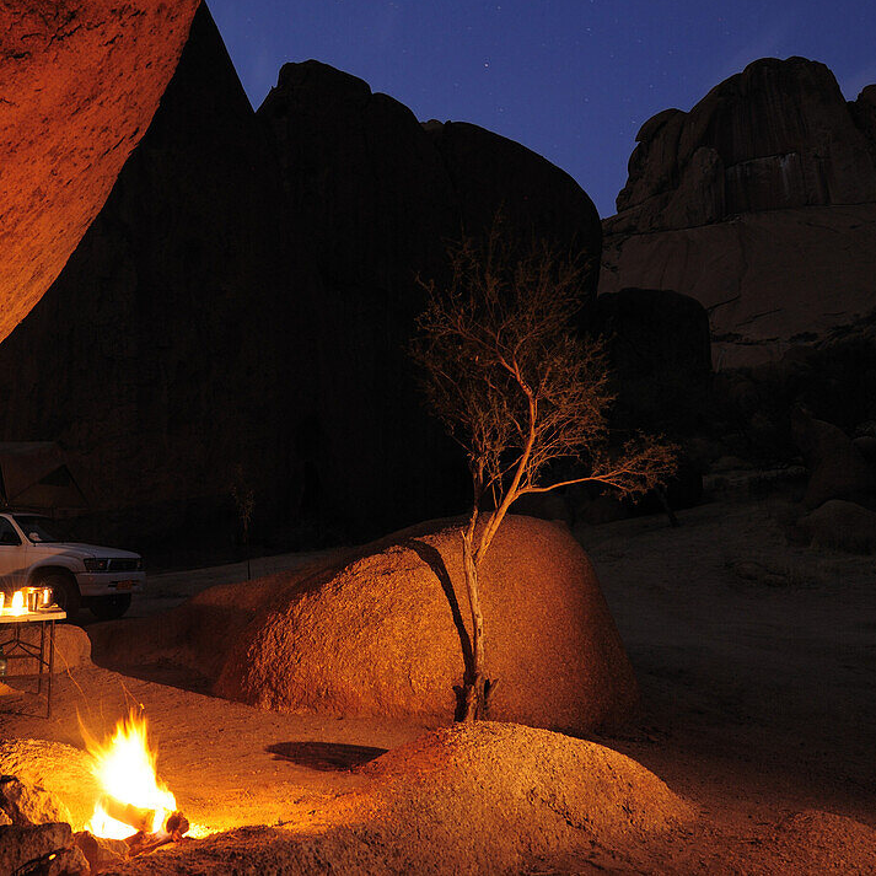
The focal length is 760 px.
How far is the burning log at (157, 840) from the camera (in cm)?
365.6
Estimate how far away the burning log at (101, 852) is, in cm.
321.7
